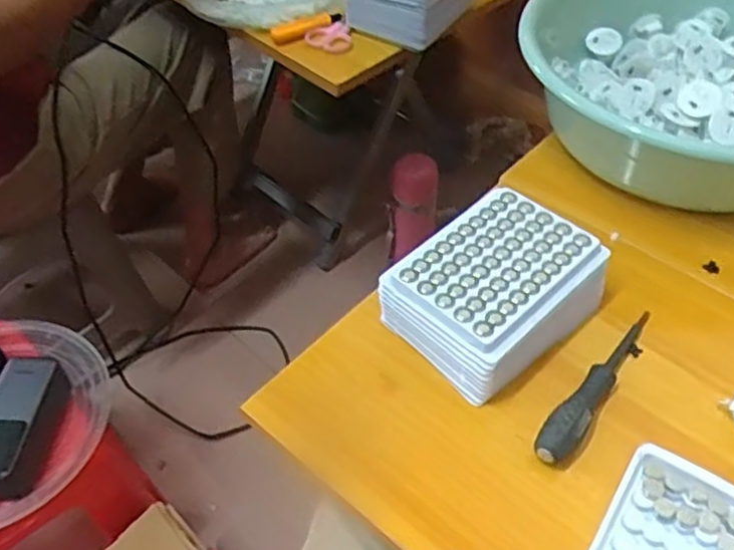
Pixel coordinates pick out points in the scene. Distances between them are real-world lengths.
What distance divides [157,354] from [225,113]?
1.120 feet

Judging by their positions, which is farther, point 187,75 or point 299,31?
point 187,75

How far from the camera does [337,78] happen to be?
26.02 inches

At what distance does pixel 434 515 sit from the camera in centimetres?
41.7

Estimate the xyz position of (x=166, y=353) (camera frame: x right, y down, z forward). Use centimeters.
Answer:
(-27.9, 11.0, 97.7)

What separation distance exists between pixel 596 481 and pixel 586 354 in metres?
0.084

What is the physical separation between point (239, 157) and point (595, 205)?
1.984 ft

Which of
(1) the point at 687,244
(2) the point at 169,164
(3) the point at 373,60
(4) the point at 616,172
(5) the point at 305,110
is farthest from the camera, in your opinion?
(5) the point at 305,110

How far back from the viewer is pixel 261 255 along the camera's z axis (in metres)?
1.106

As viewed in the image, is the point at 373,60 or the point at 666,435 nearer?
the point at 666,435

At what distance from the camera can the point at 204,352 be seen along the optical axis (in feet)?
3.260

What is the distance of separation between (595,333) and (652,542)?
0.144m

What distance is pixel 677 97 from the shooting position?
0.555 meters

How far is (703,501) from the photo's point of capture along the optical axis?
0.390 metres

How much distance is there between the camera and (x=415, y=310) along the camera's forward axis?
0.442 m

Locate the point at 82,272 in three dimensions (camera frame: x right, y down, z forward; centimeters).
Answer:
(-33.9, -0.3, 83.8)

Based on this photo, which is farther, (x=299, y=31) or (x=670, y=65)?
(x=299, y=31)

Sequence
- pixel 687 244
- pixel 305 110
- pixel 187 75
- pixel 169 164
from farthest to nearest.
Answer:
pixel 305 110, pixel 169 164, pixel 187 75, pixel 687 244

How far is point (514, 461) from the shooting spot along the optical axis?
1.426 ft

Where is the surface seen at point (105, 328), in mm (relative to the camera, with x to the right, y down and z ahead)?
(-334, 69, 898)

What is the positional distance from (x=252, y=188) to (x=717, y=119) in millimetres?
718

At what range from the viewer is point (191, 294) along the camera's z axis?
3.274 ft

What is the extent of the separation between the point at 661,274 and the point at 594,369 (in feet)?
0.359
